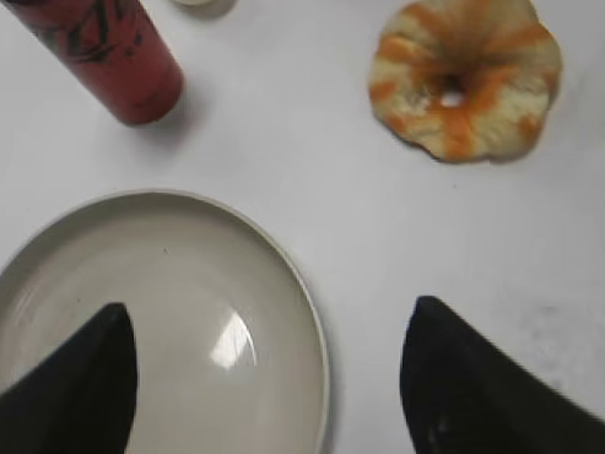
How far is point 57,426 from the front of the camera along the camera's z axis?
0.078m

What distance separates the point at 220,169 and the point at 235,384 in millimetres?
131

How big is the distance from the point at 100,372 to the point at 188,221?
0.862ft

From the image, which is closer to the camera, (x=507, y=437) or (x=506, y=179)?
(x=507, y=437)

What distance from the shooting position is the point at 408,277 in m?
0.342

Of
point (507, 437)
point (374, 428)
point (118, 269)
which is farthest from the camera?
point (118, 269)

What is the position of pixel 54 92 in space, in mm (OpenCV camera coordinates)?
(-169, -91, 405)

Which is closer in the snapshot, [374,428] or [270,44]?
[374,428]

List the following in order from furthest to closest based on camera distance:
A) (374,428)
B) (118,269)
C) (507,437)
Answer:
1. (118,269)
2. (374,428)
3. (507,437)

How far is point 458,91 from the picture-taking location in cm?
35.7

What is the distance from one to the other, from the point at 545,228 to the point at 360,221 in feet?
0.330

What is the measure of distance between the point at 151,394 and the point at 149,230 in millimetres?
96

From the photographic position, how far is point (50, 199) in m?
0.384

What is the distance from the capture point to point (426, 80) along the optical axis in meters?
0.349

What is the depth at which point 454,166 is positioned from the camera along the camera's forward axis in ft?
1.164

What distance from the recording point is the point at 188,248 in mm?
357

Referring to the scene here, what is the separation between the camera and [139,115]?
374 mm

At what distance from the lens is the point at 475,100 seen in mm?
342

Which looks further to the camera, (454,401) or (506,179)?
(506,179)

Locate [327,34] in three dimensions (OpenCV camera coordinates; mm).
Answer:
(16, -123, 388)

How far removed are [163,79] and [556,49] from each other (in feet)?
0.725

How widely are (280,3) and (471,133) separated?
0.156 m

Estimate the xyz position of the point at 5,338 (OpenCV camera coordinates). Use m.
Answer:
(-0.171, 0.064, 0.342)
